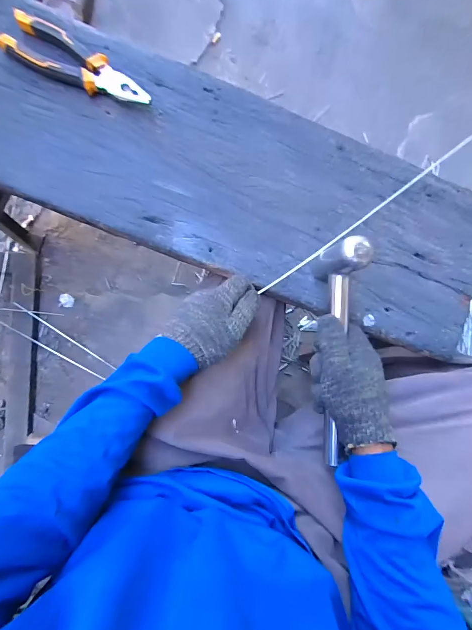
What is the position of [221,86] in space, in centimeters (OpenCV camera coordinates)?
(-2.0, -31.2, 44.7)

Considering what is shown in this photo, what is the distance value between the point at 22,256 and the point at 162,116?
0.546 m

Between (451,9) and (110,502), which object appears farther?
(451,9)

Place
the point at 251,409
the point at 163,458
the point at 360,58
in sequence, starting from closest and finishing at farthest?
the point at 163,458
the point at 251,409
the point at 360,58

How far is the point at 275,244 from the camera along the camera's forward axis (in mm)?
438

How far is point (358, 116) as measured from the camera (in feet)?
2.969

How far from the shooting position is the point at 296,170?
17.71 inches

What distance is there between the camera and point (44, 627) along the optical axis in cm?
19.1

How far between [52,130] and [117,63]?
0.405 ft

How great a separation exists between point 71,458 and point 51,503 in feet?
0.118

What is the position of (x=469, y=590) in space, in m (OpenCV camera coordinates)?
(0.585, 0.691, 0.813)

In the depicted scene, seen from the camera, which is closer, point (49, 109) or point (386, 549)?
point (386, 549)

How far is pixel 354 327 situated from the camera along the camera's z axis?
1.285 feet

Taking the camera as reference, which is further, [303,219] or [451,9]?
[451,9]

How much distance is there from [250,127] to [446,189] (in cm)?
29.5

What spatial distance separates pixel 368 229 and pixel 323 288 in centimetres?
10.6

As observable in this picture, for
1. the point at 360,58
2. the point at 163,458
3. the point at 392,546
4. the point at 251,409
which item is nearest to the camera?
the point at 392,546

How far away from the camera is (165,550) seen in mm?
259

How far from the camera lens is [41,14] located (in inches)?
16.48

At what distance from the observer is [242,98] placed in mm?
446

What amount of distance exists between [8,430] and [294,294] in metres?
0.746

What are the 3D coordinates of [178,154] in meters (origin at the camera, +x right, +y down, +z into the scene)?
(-0.077, -0.215, 0.434)

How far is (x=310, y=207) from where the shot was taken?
1.475ft
